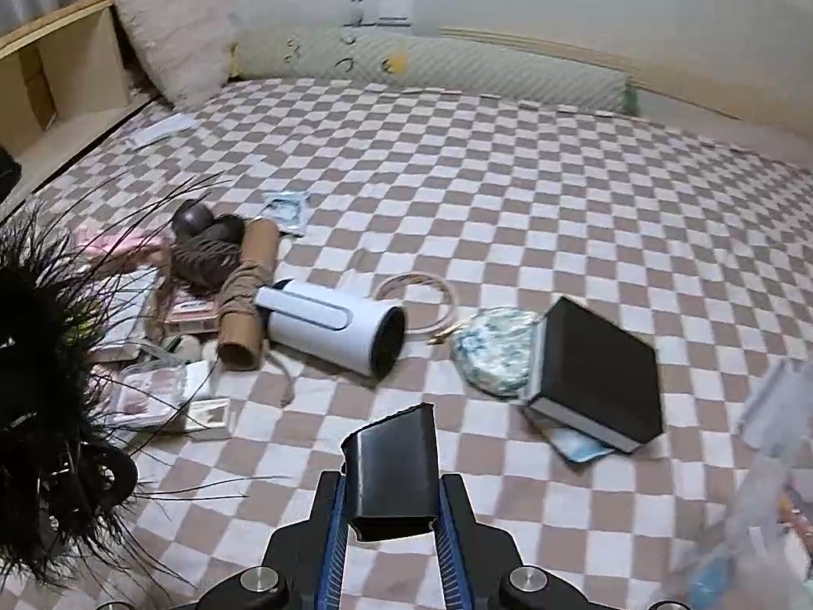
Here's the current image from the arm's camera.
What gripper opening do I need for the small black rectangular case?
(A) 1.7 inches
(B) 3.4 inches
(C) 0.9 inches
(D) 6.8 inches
(C) 0.9 inches
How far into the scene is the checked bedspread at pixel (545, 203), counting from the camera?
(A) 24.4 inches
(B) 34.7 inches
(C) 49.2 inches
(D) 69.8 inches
(A) 24.4 inches
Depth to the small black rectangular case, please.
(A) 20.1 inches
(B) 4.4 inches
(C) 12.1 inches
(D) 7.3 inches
(B) 4.4 inches
